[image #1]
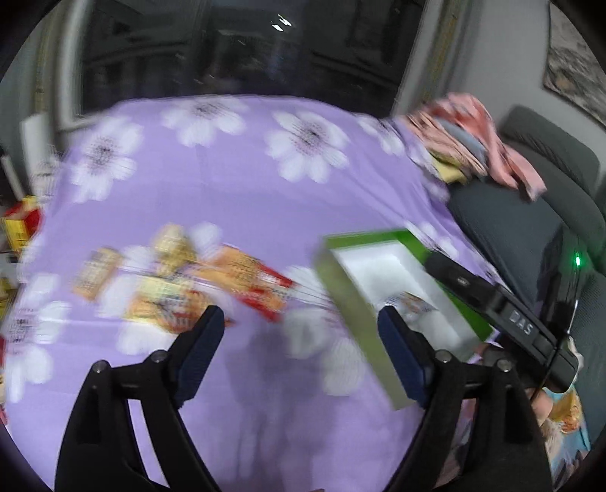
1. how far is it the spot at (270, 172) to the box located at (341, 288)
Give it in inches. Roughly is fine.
approximately 15 inches
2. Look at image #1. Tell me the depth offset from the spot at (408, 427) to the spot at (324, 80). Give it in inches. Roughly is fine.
approximately 34 inches
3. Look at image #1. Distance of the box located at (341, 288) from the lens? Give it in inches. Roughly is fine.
approximately 13 inches
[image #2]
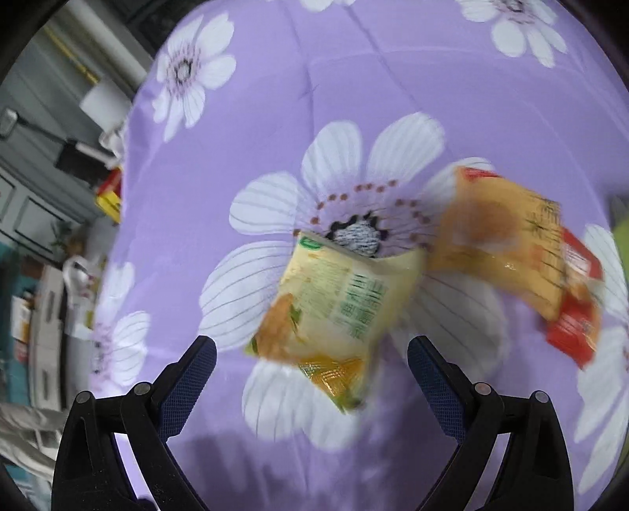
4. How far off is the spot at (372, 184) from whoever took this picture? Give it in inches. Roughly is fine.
approximately 7 inches
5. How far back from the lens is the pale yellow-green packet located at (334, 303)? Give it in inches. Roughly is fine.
approximately 5 inches
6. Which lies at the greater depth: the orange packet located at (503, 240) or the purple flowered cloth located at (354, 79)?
the purple flowered cloth
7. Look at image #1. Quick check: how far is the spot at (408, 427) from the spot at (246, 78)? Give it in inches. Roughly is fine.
approximately 56 inches
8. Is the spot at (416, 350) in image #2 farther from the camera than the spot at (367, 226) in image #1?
no
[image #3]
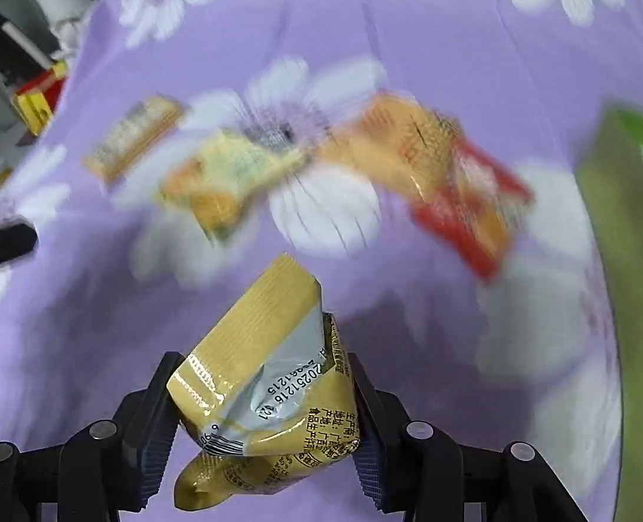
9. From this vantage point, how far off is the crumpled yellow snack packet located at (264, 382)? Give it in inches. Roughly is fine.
approximately 3 inches
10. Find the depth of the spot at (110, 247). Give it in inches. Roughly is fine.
approximately 10 inches
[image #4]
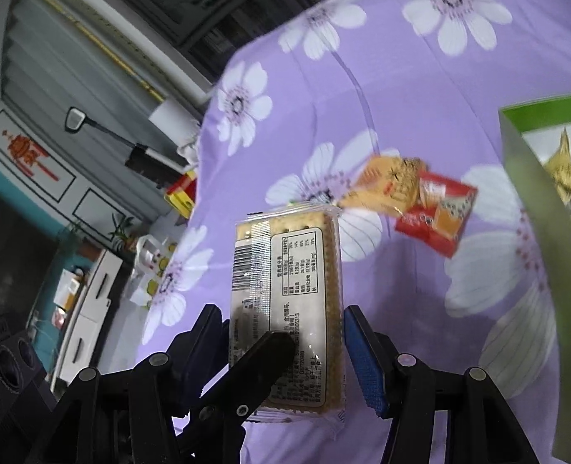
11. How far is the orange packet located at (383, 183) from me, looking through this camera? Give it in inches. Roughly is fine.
approximately 10 inches
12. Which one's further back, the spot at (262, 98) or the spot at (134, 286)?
the spot at (134, 286)
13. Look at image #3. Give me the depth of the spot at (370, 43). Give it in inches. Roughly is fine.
approximately 13 inches
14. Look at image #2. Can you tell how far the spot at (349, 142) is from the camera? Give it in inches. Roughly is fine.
approximately 7 inches
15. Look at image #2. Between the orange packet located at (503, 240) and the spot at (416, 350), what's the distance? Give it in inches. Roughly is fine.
approximately 3 inches
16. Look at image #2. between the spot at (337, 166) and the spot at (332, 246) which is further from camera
the spot at (337, 166)
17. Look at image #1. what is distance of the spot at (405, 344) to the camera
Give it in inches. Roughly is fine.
approximately 3 inches
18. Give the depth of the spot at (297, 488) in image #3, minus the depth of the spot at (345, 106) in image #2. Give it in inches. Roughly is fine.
-2 inches
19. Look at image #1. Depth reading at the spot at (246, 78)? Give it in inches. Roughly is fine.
approximately 38 inches
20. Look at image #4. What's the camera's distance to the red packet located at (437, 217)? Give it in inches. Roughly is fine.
approximately 8 inches
